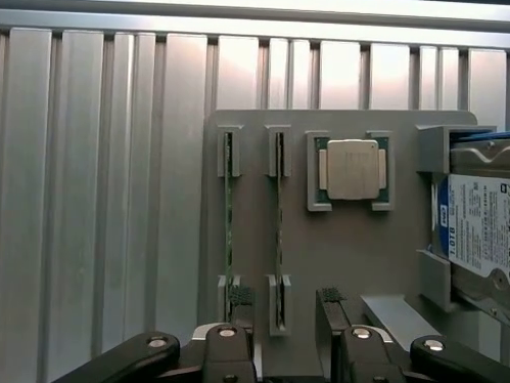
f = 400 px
Depth-wise, which is further back, the silver hard drive or the holder?
The holder
How wide do my fingers need to spread to hold the square silver processor?
~38mm
Guess how far the square silver processor is from the lens.
~292mm
Kindly provide the distance between the holder at (349, 247) and the ribbed metal table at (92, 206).
~197mm
